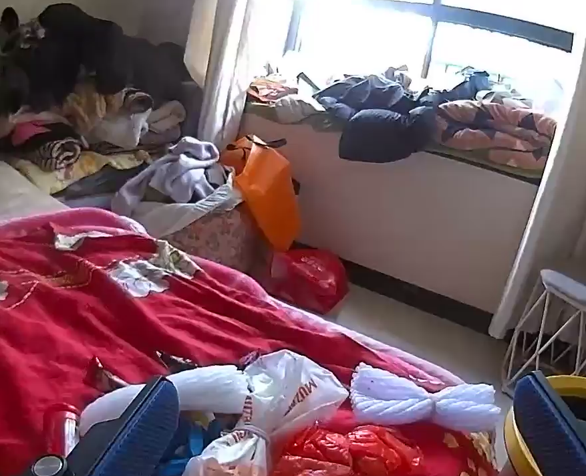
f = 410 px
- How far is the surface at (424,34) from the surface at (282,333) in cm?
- 220 cm
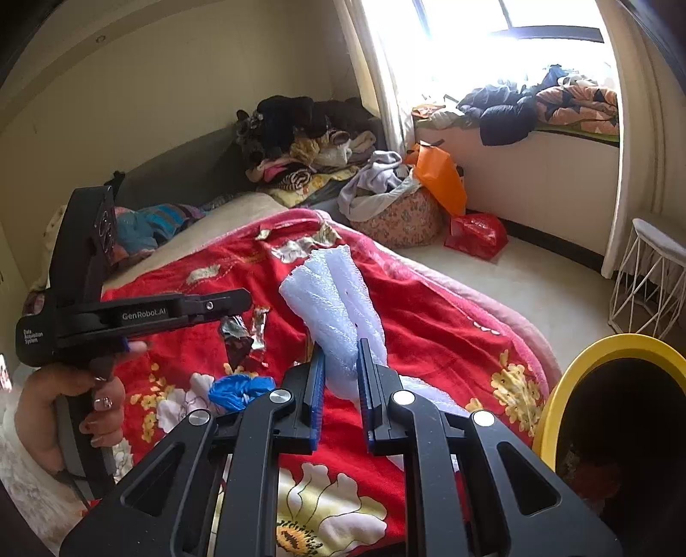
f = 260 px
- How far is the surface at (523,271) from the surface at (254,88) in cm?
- 258 cm
